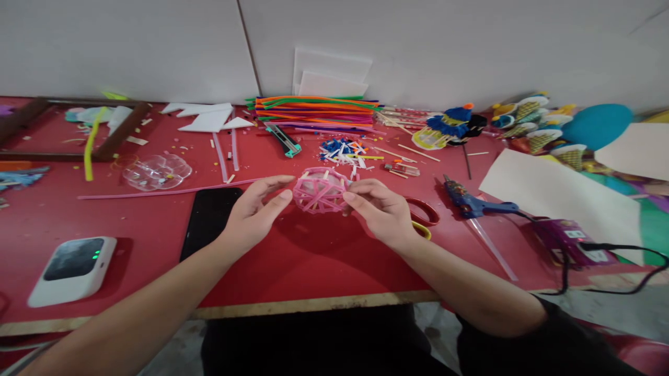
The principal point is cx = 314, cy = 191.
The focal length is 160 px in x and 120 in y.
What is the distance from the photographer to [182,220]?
0.272 meters

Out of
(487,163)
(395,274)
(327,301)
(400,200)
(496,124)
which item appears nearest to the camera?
(400,200)

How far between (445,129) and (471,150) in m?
0.156

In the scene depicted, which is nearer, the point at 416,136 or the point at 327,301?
the point at 327,301

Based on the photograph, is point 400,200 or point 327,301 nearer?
point 400,200

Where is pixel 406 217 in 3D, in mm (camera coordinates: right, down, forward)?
(118, 45, 210)

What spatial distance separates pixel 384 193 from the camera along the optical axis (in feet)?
0.687

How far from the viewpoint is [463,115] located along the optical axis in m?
0.329

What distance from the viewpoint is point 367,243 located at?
27.5cm

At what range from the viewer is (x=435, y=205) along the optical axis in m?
0.332

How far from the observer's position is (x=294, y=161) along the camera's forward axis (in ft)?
1.179

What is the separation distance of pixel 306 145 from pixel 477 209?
0.380m

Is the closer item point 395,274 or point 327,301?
point 327,301

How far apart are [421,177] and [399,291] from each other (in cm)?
28.8

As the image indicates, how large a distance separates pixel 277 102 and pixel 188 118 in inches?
8.81

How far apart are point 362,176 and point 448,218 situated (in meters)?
0.195

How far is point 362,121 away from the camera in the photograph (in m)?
0.438

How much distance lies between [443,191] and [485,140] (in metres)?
0.303

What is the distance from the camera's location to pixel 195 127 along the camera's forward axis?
379mm

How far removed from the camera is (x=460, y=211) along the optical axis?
322 millimetres

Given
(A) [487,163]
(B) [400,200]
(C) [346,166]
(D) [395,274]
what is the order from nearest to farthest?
(B) [400,200] → (D) [395,274] → (C) [346,166] → (A) [487,163]

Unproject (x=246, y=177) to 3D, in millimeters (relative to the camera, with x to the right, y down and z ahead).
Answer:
(-132, -35, 322)

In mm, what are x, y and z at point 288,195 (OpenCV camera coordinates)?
(-31, 7, 200)
